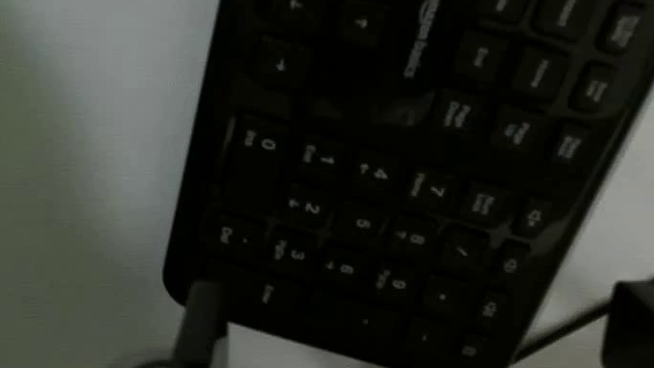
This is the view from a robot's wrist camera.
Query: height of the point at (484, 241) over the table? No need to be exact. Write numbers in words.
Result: twenty-two millimetres
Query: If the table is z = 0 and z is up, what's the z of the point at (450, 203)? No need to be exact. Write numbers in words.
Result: twenty millimetres
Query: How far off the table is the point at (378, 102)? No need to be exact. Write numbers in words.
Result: sixteen millimetres
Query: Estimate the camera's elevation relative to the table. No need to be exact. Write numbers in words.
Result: two hundred forty millimetres
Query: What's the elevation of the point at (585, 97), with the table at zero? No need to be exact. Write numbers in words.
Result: twenty-two millimetres
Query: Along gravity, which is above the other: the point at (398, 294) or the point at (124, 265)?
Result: the point at (398, 294)
